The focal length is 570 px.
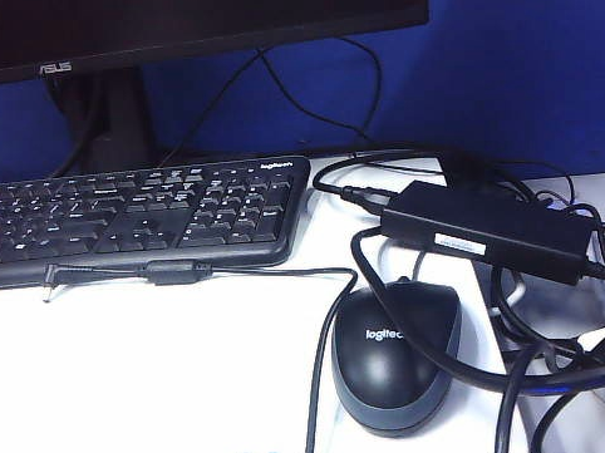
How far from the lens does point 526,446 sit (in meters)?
0.230

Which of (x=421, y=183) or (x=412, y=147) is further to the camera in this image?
(x=412, y=147)

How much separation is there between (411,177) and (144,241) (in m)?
0.245

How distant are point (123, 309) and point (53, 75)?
230 millimetres

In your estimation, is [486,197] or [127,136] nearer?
[486,197]

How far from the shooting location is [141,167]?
22.48 inches

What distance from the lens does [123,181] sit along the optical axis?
1.716 ft

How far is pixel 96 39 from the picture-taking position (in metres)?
0.472

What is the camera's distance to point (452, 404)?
253mm

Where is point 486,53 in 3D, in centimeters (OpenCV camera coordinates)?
(18.7, -17.6, 58.5)

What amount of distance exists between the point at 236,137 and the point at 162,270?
0.927ft

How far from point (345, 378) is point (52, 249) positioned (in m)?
0.291

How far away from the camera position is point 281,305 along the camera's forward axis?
1.174 feet

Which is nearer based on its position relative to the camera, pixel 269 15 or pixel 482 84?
pixel 269 15

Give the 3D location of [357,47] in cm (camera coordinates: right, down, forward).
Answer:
(5.7, -18.6, 59.6)

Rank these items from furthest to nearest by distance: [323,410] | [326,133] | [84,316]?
[326,133] > [84,316] > [323,410]

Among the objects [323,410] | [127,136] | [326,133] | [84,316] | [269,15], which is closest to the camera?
[323,410]

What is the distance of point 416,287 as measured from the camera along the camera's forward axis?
29.2cm

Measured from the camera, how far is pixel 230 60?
614mm

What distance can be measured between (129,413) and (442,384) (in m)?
0.157

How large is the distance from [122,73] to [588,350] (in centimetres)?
43.2

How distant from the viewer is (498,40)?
0.579 m

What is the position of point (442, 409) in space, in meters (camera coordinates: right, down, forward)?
(0.062, 0.081, 0.251)
